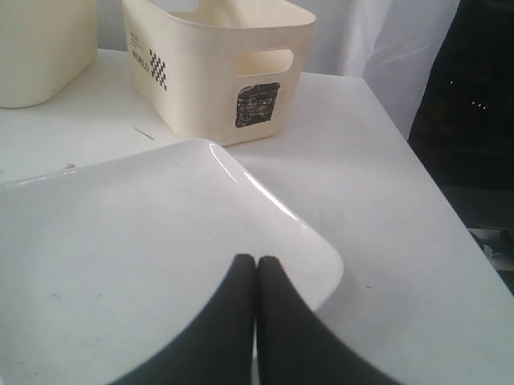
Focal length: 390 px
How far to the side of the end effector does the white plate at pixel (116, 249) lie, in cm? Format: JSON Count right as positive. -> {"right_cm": -11.7}
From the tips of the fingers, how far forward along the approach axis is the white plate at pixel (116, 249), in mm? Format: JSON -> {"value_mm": 194}
